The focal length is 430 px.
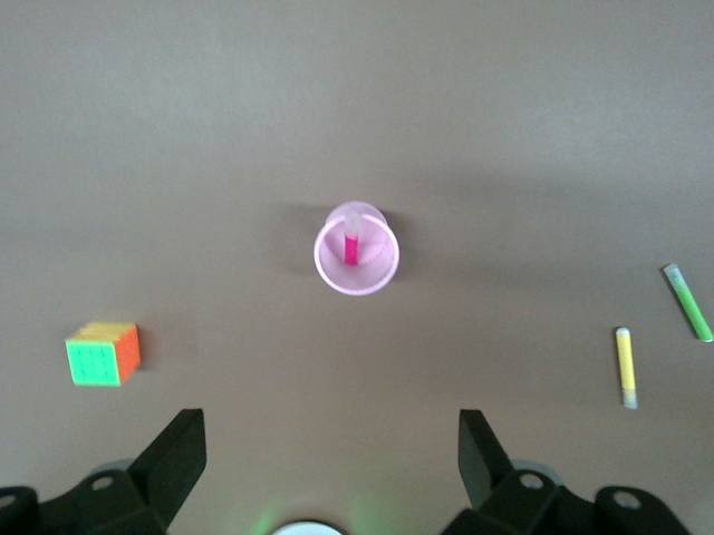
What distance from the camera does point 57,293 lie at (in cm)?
57.2

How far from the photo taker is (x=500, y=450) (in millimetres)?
121

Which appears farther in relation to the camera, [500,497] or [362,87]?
[362,87]

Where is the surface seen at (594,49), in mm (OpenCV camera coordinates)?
(269, -256, 492)

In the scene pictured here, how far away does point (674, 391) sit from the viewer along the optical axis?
636 mm

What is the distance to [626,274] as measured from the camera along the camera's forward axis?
57.8cm

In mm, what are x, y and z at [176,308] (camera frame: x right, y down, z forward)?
(-247, 49, 581)

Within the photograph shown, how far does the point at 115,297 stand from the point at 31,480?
0.35m

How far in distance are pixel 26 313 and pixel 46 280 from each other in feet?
0.20

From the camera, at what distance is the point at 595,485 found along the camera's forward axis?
27.03 inches

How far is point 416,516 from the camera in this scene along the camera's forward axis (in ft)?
2.29

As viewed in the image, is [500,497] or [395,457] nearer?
[500,497]

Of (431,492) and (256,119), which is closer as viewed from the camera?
(256,119)

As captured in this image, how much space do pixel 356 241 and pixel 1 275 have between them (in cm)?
47.4

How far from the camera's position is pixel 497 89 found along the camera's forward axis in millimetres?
504

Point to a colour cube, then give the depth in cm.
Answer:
(102, 353), 53.6 cm

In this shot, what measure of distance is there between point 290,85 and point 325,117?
2.09 inches

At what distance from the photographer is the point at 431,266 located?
0.57 m
